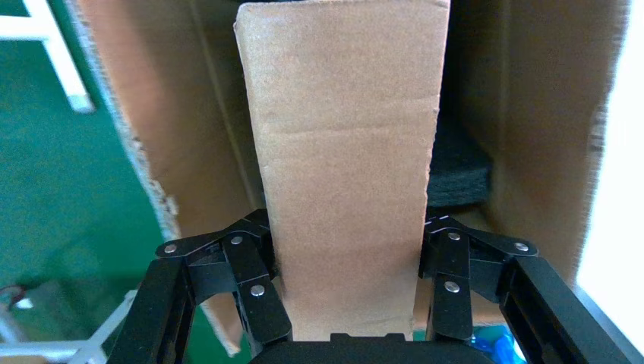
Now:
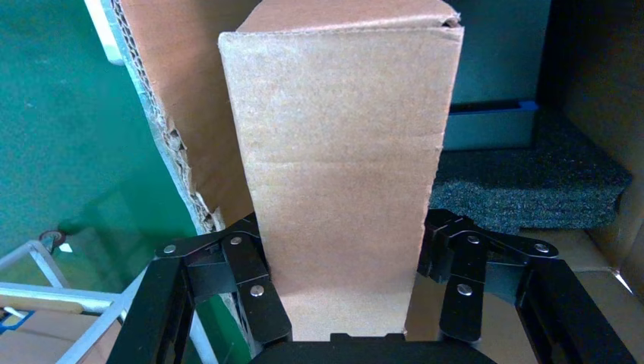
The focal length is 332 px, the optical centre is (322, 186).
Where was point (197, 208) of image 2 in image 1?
[153, 191]
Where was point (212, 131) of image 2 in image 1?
[160, 139]
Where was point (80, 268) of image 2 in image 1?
[40, 323]
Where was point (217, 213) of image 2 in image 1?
[168, 196]
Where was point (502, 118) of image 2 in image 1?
hidden
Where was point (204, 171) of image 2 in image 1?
[156, 165]
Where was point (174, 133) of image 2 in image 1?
[133, 138]
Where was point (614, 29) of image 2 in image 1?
[465, 57]
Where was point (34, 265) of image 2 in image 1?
out of view
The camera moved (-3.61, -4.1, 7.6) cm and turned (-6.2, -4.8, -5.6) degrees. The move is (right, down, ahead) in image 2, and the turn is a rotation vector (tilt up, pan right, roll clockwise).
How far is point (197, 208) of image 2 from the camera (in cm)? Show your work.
In image 1: (153, 191)
Lens distortion: small
With the camera's turn undone = (153, 191) rotated by (6.2, 4.8, 5.6) degrees = (188, 141)
Shift in y = 141 - 208 = -67 px
Pixels from centre = 141 - 186 = -45 px
Depth = (focal length · move down - pixels from centre · move ahead) / shift = (332 · (-4.1) - (-45) · 7.6) / (-67) = (-1361.2 - (-342)) / (-67) = -1019.2 / (-67) = 15.2 cm
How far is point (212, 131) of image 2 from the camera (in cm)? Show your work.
In image 1: (160, 139)
Lens distortion: small
With the camera's turn undone = (160, 139) rotated by (6.2, 4.8, 5.6) degrees = (197, 90)
Shift in y = 90 - 131 = -41 px
Pixels from centre = 90 - 186 = -96 px
Depth = (focal length · move down - pixels from centre · move ahead) / shift = (332 · (-4.1) - (-96) · 7.6) / (-41) = (-1361.2 - (-729.6)) / (-41) = -631.6 / (-41) = 15.4 cm
